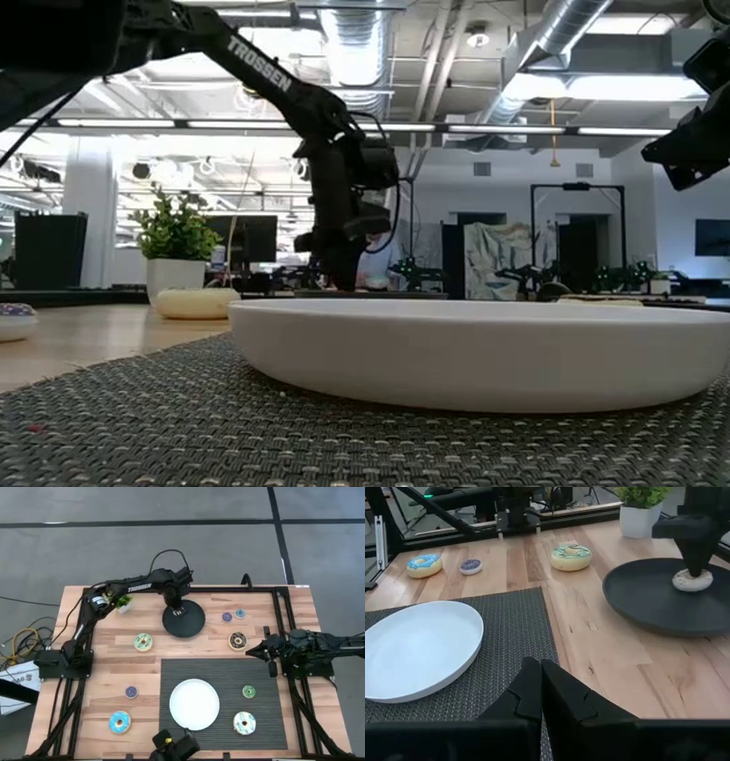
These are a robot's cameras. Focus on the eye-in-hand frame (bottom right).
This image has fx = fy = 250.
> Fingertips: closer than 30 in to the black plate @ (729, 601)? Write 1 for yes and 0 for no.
1
